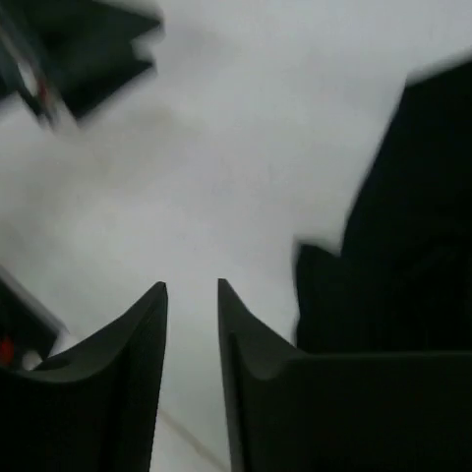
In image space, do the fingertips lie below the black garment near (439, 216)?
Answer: Yes.
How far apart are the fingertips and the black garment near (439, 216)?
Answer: About 18.7 cm.
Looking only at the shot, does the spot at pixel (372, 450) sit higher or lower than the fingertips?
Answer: Lower.
